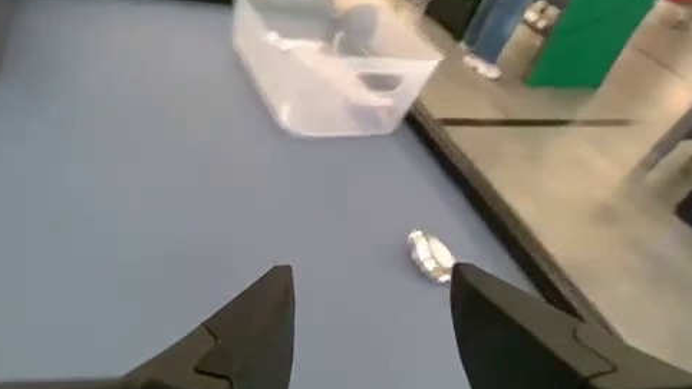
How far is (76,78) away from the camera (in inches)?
14.68

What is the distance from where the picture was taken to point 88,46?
1.346 ft

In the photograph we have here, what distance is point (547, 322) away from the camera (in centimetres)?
7.6

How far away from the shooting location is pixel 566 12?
281.0 centimetres

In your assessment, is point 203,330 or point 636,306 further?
point 636,306

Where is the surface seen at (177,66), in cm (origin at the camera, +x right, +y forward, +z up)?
(-15.6, 43.0, 11.8)

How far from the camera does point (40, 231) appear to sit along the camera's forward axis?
0.856ft

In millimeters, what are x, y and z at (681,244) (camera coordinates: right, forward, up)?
(1570, 2253, -237)

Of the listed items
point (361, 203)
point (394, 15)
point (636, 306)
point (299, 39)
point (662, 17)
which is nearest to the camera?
point (361, 203)

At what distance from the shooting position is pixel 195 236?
29.6cm

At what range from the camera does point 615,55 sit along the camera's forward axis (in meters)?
3.172

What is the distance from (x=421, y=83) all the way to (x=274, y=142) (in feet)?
0.464

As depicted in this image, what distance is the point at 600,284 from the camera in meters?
1.832

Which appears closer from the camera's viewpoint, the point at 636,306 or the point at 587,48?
the point at 636,306

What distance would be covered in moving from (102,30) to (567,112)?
3.044 metres

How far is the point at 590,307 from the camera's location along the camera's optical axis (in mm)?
343

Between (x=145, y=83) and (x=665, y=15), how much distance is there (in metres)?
4.559

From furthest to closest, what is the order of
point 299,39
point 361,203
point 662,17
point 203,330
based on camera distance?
point 662,17
point 299,39
point 361,203
point 203,330

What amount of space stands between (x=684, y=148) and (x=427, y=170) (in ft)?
11.050

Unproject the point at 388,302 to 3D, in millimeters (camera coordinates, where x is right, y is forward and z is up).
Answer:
(27, 308, -71)

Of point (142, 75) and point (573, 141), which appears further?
point (573, 141)

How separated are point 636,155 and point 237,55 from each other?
117.62 inches

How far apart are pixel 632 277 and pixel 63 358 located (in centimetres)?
217.3
